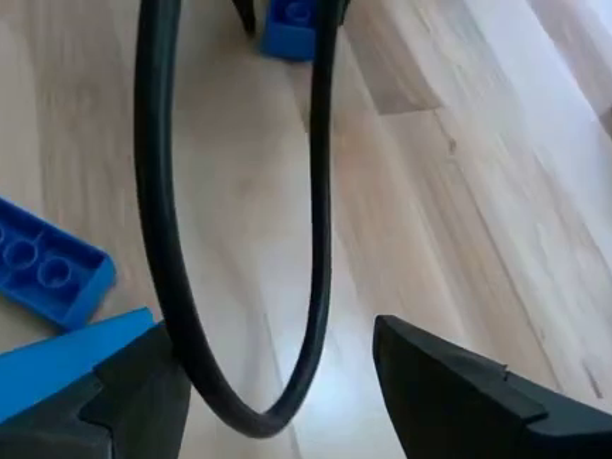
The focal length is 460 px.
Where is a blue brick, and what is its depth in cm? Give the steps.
Location: (21, 256)
Endpoints: (3, 292), (43, 221)
Size in pixels = sqrt((43 - 3)**2 + (292 - 221)**2) = 81 px
Physical size ~ 3.2 cm
Distance from the camera = focal length * physical size / size in pixels = 460 * 3.2 / 81 = 18.2 cm
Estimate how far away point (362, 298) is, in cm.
20.8
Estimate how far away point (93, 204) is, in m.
0.214
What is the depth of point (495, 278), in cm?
21.8
